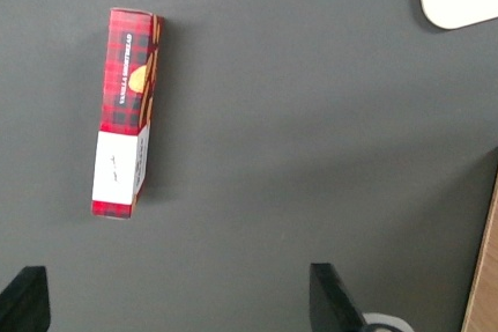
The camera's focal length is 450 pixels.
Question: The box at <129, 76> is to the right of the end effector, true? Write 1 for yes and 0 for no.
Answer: 0

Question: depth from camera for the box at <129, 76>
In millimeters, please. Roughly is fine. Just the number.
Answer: 441

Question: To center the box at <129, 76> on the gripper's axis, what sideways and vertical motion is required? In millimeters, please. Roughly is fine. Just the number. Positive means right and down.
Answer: -64, -51

